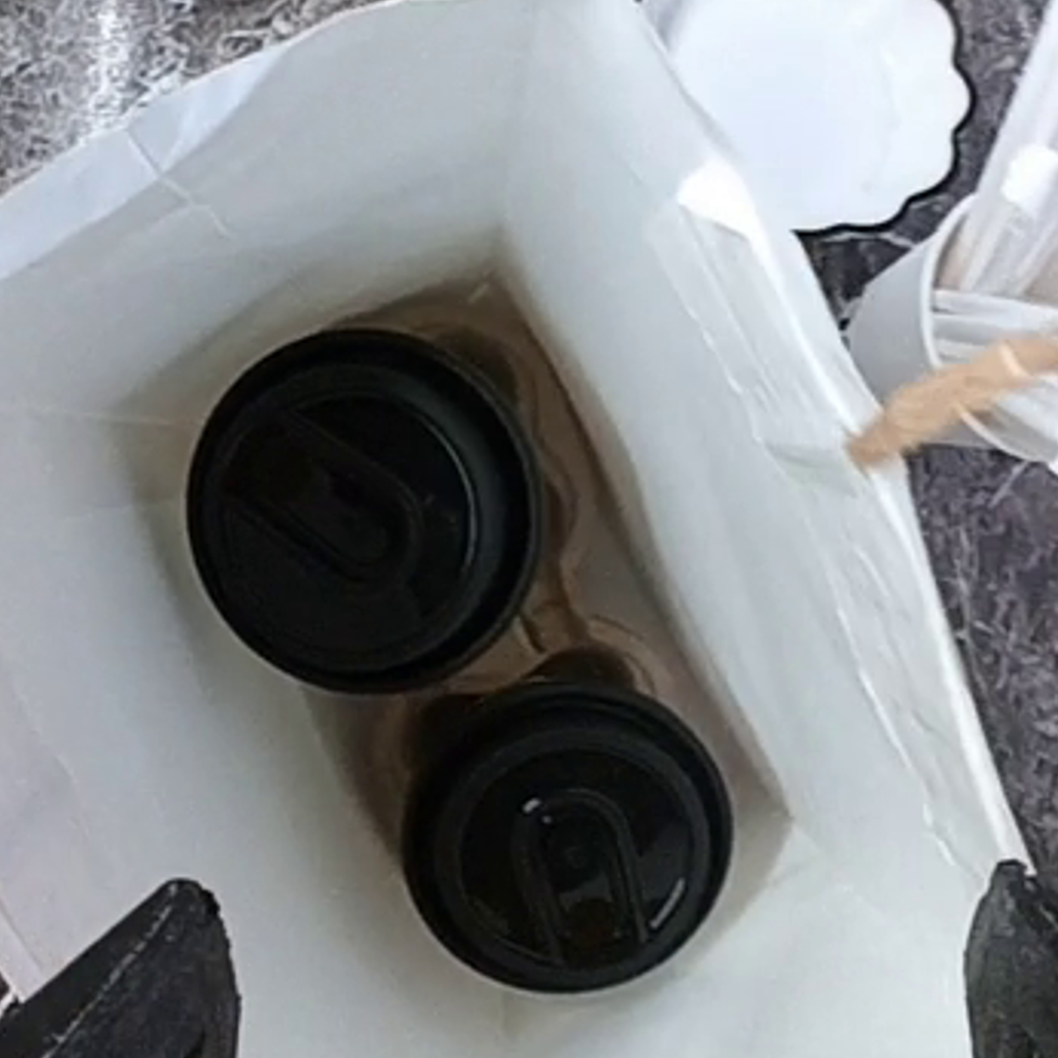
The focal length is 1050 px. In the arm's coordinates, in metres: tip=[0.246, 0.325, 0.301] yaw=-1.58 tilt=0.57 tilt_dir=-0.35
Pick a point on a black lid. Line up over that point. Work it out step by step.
Black lid: at (362, 481)
Spot straight below the gripper: (445, 628)
Error right in the picture ~ -0.026 m
Error up in the picture ~ 0.050 m
Picture right, in the arm's axes = (cos(yaw), sin(yaw)) = (cos(-1.58), sin(-1.58)) = (-0.009, -1.000)
Picture up, in the arm's axes = (-sin(yaw), cos(yaw)) = (1.000, -0.009)
Move = error right * picture right + error up * picture up = -0.026 * (-0.009, -1.000) + 0.050 * (1.000, -0.009) = (0.050, 0.026) m
New position = tip + move = (0.246, 0.325) + (0.050, 0.026) = (0.296, 0.351) m
Length of the move = sqrt(0.050**2 + 0.026**2) = 0.056 m
Lined up before moving (within 0.02 m)? 0.056 >= 0.02, so no
